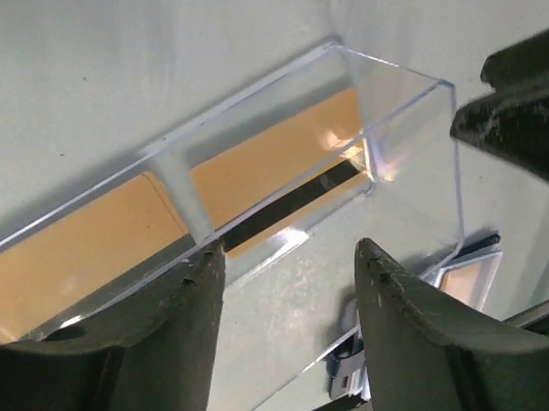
Q: Estimate how far the spot at (x=284, y=145) lies from the spot at (x=391, y=192) in the physical scene. A rough figure will do.
A: 3 in
Q: How far is the spot at (x=193, y=231) to the spot at (x=339, y=259)? A rough figure will do.
A: 4 in
Q: what is distance of the spot at (x=284, y=145) to the camera
A rough figure will do.
A: 8 in
Q: need distance the spot at (x=77, y=217) to the spot at (x=201, y=185)
A rough figure will do.
A: 2 in
Q: Tell me the distance from the viewpoint to the spot at (x=77, y=217). A rough figure will do.
A: 7 in
Q: The spot at (x=201, y=185) or the spot at (x=339, y=259), which one's closer?
A: the spot at (x=201, y=185)
Q: The spot at (x=193, y=231) vs the spot at (x=391, y=192): is the first one farther from the camera? Reply YES or NO.
A: NO
Q: what is distance of the spot at (x=233, y=153) to the camera
A rough figure will do.
A: 8 in
